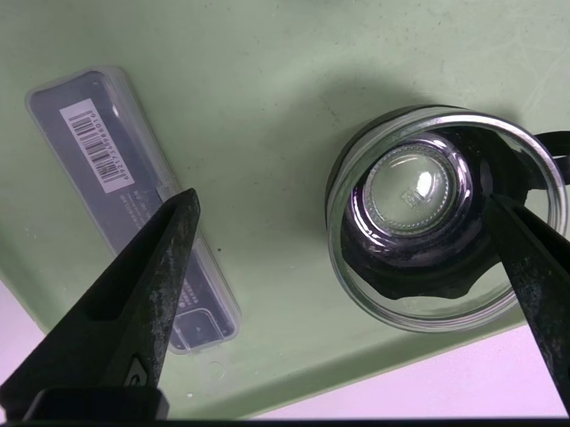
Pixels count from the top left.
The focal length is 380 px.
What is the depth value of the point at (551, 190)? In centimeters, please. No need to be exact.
11 cm from the camera.

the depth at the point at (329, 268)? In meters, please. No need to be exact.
The depth is 0.18 m.

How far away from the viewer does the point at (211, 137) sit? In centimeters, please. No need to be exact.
16 cm.

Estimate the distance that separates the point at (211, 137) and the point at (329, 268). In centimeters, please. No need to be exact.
Straight line: 8 cm.

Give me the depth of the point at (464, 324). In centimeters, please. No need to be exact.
That's 13 cm.

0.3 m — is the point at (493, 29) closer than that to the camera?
yes

